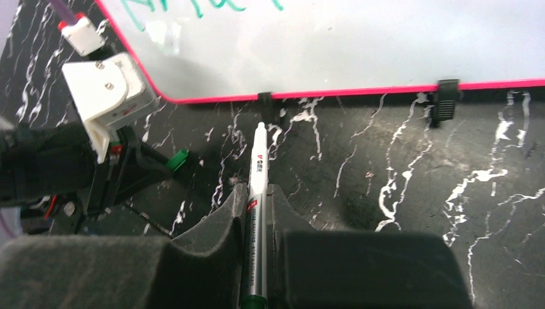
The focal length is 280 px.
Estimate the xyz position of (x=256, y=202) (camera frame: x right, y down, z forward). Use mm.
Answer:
(-7, 20, 121)

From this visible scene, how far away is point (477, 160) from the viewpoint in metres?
0.23

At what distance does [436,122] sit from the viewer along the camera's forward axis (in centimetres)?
23.9

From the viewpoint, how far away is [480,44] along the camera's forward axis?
0.19 m

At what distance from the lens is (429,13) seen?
179 millimetres

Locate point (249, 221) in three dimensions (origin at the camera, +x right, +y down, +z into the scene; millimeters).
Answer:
(-9, 25, 109)

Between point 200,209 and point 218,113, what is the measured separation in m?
0.11

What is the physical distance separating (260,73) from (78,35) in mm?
138

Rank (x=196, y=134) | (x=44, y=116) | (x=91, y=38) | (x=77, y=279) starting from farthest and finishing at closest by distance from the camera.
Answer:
(x=44, y=116)
(x=196, y=134)
(x=91, y=38)
(x=77, y=279)

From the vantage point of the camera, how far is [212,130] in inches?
12.86

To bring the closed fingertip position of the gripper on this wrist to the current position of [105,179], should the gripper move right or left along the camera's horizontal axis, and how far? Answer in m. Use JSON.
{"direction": "left", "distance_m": 0.133}

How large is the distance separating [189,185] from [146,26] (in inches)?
6.83

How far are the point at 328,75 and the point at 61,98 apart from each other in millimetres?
438

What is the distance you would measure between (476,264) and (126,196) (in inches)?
13.14

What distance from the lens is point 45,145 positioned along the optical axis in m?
0.21

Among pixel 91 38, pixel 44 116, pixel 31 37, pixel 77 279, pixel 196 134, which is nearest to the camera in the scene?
pixel 77 279

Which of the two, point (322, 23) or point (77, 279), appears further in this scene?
point (322, 23)

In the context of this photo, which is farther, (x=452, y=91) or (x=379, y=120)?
(x=379, y=120)

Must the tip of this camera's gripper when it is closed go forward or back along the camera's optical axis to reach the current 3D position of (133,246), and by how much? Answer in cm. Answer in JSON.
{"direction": "back", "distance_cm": 11.6}

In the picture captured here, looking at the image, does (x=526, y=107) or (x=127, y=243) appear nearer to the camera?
(x=127, y=243)

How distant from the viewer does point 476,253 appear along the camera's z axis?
221mm

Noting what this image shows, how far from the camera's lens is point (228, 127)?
0.32m

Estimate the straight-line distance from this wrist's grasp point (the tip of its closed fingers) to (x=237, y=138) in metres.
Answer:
0.17

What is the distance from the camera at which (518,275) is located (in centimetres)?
21.1

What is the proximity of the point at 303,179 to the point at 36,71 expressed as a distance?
1.660 feet

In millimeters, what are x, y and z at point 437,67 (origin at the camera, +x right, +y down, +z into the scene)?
(123, -67, 207)

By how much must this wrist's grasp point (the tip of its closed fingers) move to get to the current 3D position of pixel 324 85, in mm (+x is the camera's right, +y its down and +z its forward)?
(53, -81, 95)
